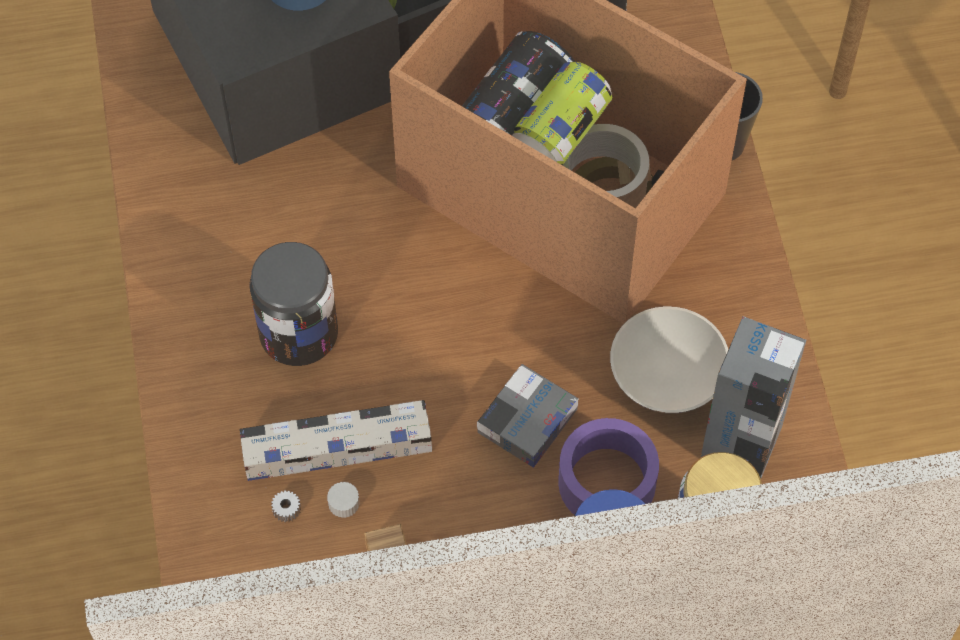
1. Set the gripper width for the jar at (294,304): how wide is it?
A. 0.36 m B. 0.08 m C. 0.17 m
B. 0.08 m
